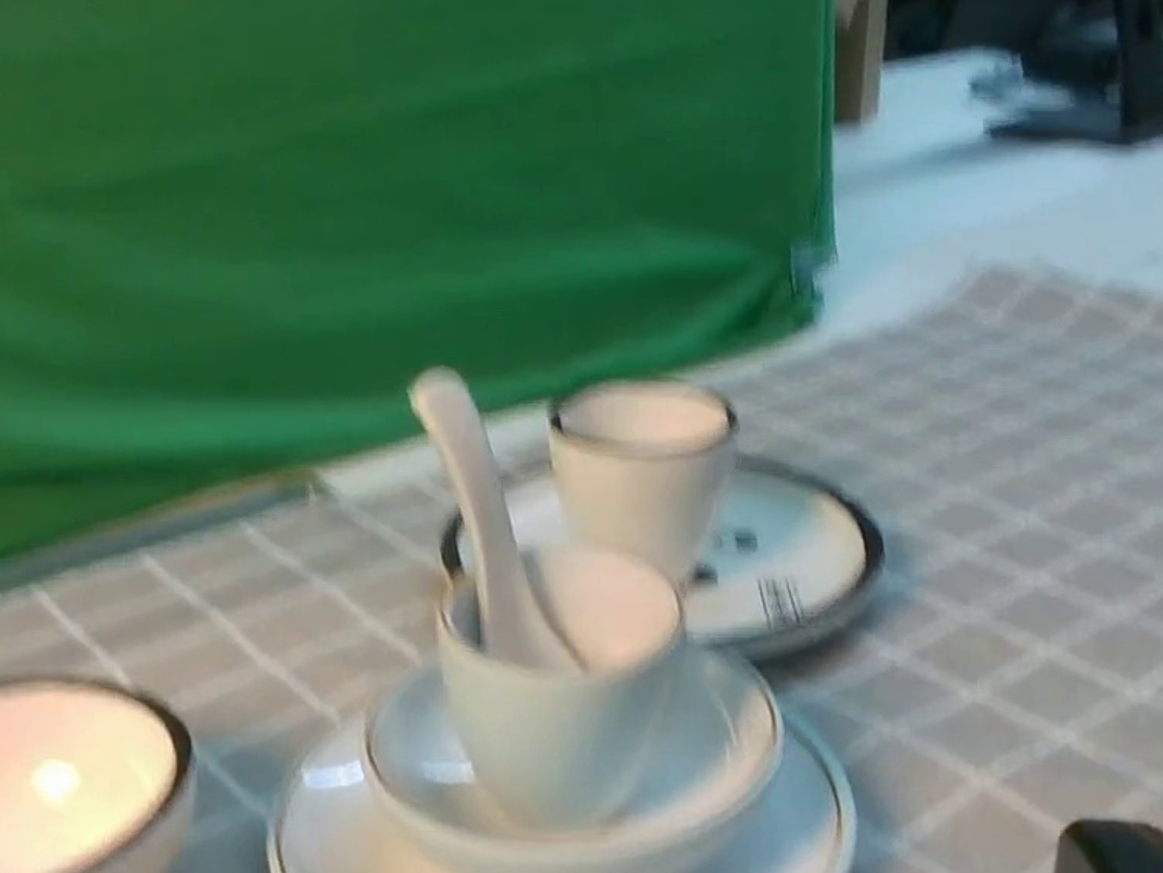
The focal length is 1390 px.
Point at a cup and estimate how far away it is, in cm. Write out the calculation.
Pixel: (640, 431)
Edge pixels: (550, 436), (721, 496)
Size in the image = sqrt((721 - 550)^2 + (496 - 436)^2) = 181 px
True size: about 7.3 cm
Distance from the camera = focal length * true size / size in the image = 1390 * 7.3 / 181 = 56.1 cm
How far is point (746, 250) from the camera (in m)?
0.876
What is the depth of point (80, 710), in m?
0.434
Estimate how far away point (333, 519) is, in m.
0.659
